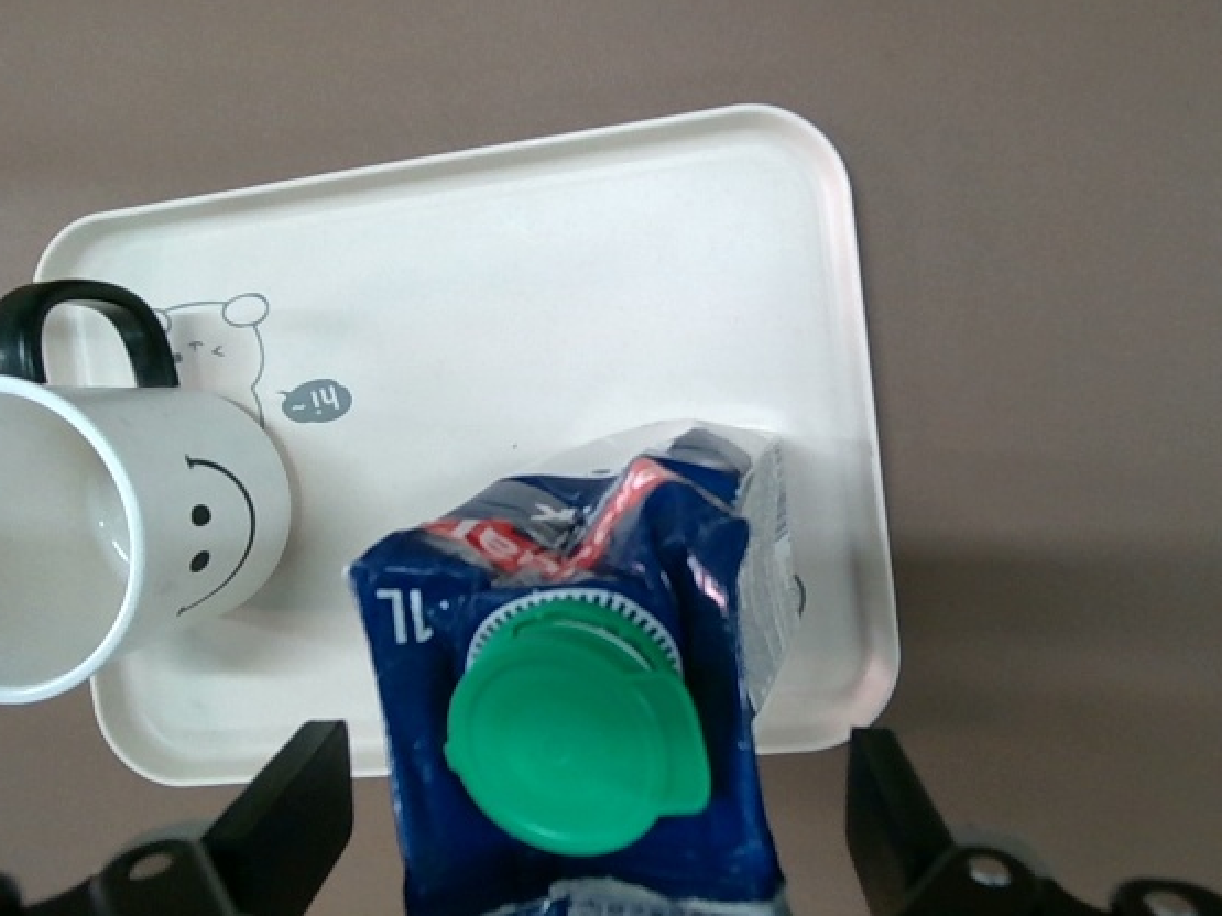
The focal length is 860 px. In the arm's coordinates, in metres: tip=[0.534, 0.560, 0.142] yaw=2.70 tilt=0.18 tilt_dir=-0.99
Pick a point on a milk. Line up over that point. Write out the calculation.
Milk: pixel (582, 725)
Spot straight below the gripper: (607, 749)
Gap right in the picture ≈ 0.009 m (measured in the arm's xy plane; from this camera angle, the point appears left of the landing spot)
Gap up in the picture ≈ 0.025 m
Picture right, in the arm's axes = (cos(yaw), sin(yaw)) = (cos(2.70), sin(2.70)) = (-0.904, 0.427)
Picture up, in the arm's axes = (-sin(yaw), cos(yaw)) = (-0.427, -0.904)
Move = gap right × picture right + gap up × picture up = 0.009 × (-0.904, 0.427) + 0.025 × (-0.427, -0.904) = (-0.019, -0.019) m
Goal = tip + move = (0.534, 0.560) + (-0.019, -0.019) = (0.515, 0.541) m
Distance to move = √((-0.019)² + (-0.019)²) = 0.027 m
Lined up already (within 0.02 m)? 0.027 ≥ 0.02, so no
